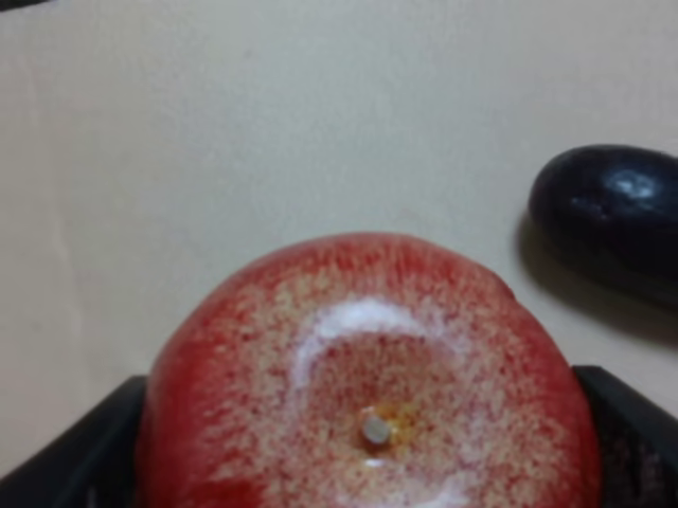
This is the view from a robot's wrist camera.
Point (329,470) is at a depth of 8 cm.
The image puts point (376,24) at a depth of 27 cm.
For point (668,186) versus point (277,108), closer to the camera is point (668,186).
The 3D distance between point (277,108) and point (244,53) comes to 3 cm.
